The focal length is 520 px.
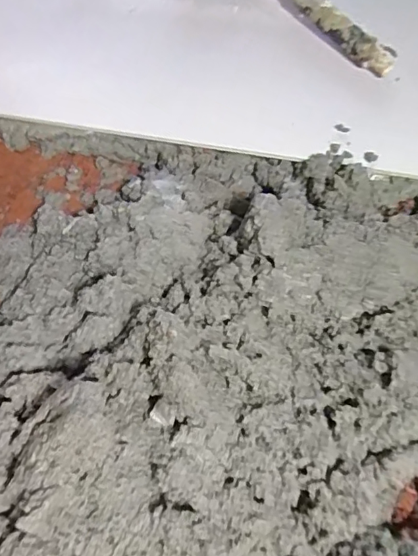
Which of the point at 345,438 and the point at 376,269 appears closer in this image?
the point at 345,438

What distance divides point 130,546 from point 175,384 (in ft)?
0.338

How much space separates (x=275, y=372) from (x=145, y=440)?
0.384 feet

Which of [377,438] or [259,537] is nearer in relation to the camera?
[259,537]

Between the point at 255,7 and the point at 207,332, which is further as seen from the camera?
the point at 255,7

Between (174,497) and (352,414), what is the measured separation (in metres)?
0.156

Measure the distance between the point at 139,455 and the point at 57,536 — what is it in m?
0.070

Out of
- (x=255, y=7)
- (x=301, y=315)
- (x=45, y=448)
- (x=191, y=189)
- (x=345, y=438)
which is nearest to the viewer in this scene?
(x=45, y=448)

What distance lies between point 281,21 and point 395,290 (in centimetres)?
38.8

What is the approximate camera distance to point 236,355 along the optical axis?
394 millimetres

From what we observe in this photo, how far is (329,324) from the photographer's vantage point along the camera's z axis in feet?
1.468

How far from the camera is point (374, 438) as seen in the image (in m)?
0.399

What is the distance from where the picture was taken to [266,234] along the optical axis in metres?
0.450

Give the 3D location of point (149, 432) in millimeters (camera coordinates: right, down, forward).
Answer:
(-41, 106, 354)

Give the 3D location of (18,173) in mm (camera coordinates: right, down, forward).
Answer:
(-199, -109, 535)

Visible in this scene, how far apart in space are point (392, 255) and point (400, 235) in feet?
0.079

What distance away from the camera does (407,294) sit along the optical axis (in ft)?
1.536

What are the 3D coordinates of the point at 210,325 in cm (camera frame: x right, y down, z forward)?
(0.1, 3.8, 41.5)

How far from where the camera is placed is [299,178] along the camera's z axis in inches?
20.16

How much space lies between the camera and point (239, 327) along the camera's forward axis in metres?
0.413

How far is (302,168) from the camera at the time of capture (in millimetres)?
508

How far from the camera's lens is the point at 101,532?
0.998 feet

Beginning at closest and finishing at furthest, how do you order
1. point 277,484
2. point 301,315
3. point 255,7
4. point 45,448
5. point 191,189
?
point 45,448, point 277,484, point 301,315, point 191,189, point 255,7
